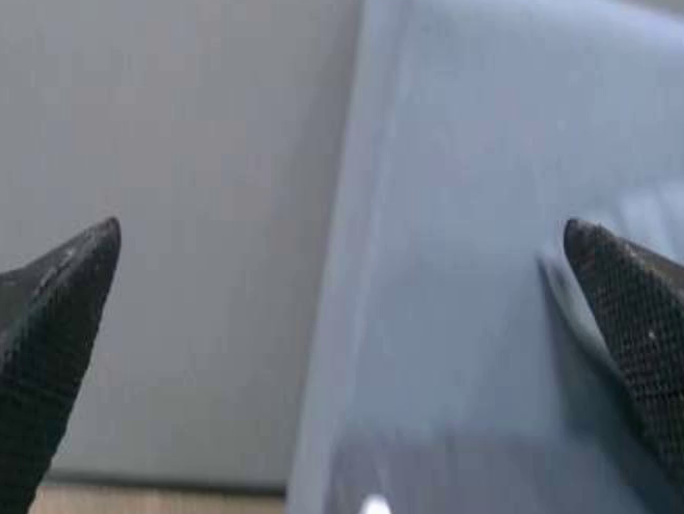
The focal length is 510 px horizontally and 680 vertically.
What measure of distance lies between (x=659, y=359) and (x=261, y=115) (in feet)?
1.33

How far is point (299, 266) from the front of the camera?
0.53 m

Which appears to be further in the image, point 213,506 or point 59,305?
point 213,506

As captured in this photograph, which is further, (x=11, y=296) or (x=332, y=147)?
(x=332, y=147)

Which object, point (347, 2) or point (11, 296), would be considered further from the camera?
point (347, 2)

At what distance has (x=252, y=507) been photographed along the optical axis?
689mm

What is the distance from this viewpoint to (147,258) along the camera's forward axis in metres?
0.50

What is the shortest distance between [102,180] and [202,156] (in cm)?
10.0

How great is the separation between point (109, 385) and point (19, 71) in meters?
0.27

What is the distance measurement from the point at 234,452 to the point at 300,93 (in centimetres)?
34.9

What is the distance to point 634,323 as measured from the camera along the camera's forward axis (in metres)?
0.10

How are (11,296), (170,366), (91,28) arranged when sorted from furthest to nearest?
1. (170,366)
2. (91,28)
3. (11,296)

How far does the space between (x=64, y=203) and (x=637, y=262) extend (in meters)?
0.49

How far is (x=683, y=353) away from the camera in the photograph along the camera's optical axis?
8.9 cm

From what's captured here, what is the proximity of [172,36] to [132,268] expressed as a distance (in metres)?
0.19

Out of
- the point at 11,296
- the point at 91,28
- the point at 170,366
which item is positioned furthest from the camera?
the point at 170,366

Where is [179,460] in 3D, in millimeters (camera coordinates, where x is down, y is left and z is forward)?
(188, 202, 617)

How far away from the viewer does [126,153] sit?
18.03 inches

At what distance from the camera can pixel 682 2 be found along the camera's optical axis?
0.45 meters

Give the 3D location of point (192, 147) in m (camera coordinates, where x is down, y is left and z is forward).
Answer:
(-0.078, 0.141, 0.464)

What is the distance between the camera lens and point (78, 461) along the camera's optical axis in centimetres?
60.7

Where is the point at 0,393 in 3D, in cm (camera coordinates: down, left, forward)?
(1.5, 5.1, 7.2)

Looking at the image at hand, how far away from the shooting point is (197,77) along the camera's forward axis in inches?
17.30
